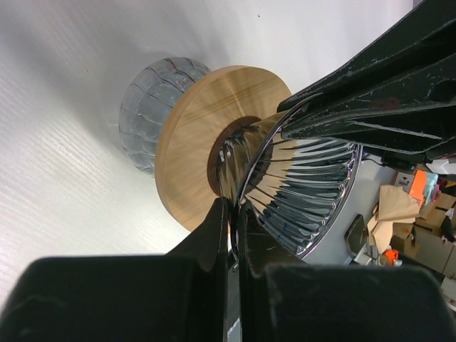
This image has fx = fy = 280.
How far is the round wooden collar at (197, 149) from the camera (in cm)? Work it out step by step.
Real size ≈ 9.4 cm
Opposite edges: (161, 201), (254, 68)
Size in the image = √((254 - 161)² + (201 - 68)²) = 162 px
Depth = focal length · real size / size in the image = 280 · 9.4 / 162 = 16.2 cm
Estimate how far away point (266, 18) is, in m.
0.296
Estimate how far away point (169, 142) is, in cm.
14.4
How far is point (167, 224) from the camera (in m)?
0.302
